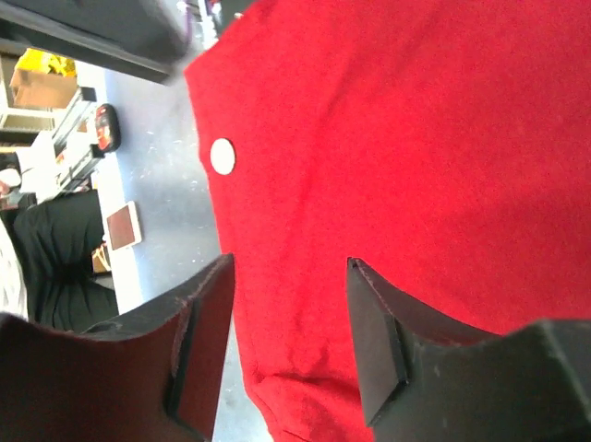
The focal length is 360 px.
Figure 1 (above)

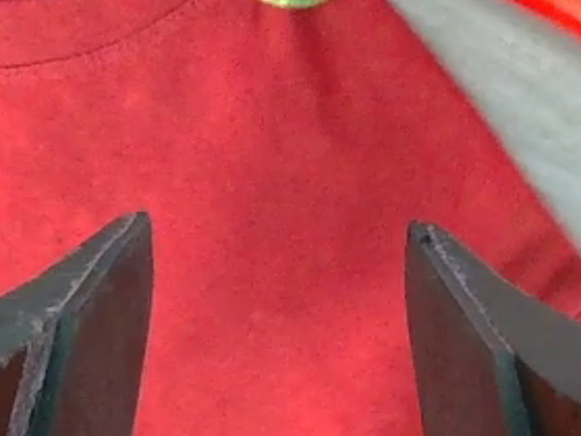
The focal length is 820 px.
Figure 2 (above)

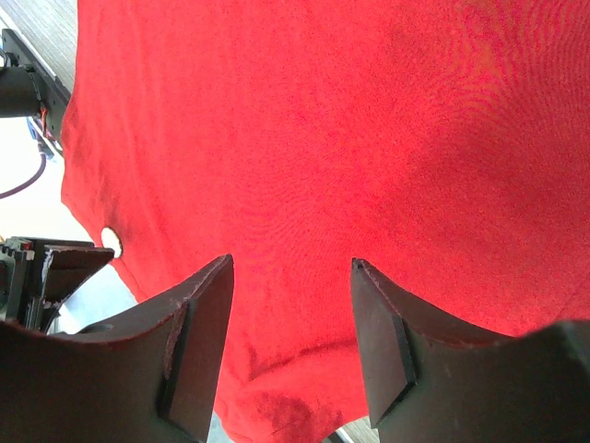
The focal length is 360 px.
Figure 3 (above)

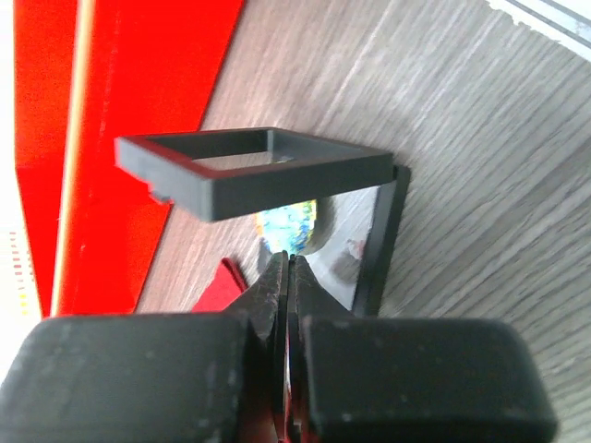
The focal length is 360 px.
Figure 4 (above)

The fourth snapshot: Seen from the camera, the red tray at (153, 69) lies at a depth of 18 centimetres.
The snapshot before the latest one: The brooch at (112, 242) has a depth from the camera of 48 centimetres.
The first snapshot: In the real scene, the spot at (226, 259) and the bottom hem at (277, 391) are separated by 31 centimetres, point to point.
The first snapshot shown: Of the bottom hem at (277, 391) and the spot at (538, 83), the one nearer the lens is the spot at (538, 83).
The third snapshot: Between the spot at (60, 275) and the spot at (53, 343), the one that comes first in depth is the spot at (53, 343).
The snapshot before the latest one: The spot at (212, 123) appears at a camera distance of 30 centimetres.
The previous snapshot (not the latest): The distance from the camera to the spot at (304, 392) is 32 centimetres.
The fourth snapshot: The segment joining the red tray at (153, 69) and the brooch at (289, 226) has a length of 11 centimetres.
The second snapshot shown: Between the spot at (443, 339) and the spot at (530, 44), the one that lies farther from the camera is the spot at (530, 44).
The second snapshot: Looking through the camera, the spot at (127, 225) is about 14 centimetres away.
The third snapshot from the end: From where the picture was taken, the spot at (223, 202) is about 23 centimetres away.
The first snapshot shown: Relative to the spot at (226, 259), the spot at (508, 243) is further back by 11 centimetres.
